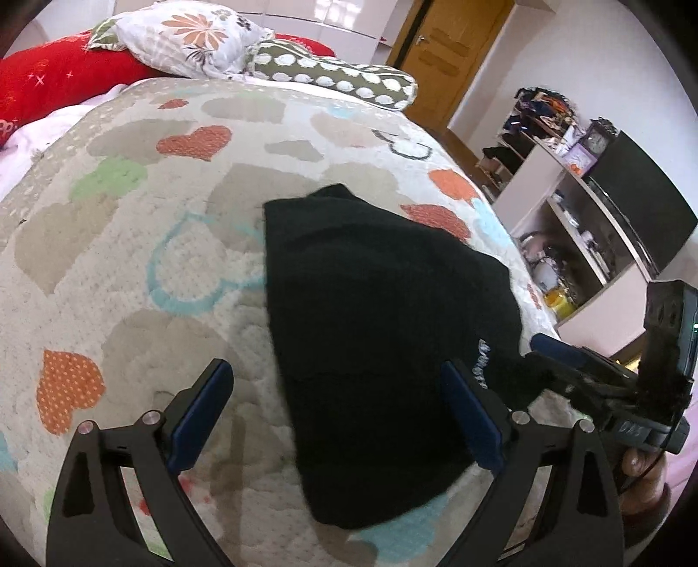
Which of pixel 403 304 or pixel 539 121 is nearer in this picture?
pixel 403 304

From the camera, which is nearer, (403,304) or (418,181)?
(403,304)

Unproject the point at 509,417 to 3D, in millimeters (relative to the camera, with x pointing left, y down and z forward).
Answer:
(-57, 43, 67)

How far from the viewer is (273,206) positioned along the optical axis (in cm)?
19.1

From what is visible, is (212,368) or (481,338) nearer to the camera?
(212,368)

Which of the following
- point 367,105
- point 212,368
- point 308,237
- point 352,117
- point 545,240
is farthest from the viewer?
point 545,240

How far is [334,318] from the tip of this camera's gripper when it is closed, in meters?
0.02

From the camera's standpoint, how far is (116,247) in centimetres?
14.8

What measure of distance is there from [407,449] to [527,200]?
1.65 meters

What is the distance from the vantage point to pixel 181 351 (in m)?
0.13

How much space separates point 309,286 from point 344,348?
0.04 metres

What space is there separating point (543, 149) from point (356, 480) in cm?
174.2

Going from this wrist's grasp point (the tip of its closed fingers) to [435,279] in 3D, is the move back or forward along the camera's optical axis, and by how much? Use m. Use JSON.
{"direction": "forward", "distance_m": 0.026}

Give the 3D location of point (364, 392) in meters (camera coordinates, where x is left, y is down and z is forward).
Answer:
(-0.013, 0.048, 0.114)

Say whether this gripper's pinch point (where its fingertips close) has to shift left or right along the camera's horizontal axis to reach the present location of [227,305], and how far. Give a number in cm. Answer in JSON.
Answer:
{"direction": "left", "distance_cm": 6.6}

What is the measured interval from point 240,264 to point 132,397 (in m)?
0.11

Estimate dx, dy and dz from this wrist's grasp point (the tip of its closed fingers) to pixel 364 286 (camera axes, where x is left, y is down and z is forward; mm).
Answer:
(-16, -34, 11)

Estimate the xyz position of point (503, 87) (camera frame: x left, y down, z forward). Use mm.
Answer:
(-1643, -1939, 1693)

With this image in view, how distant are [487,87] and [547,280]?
224.7cm

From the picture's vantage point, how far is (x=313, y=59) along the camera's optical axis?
456 millimetres

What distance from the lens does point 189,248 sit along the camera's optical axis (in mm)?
169

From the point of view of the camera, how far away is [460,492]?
0.12 m

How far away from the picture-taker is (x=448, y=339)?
0.451 ft

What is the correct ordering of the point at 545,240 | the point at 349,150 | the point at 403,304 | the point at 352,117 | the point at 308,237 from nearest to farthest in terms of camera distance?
1. the point at 403,304
2. the point at 308,237
3. the point at 349,150
4. the point at 352,117
5. the point at 545,240

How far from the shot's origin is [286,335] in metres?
0.13

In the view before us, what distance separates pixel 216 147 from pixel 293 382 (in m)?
0.27

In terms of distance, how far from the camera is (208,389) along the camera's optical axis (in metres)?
0.09
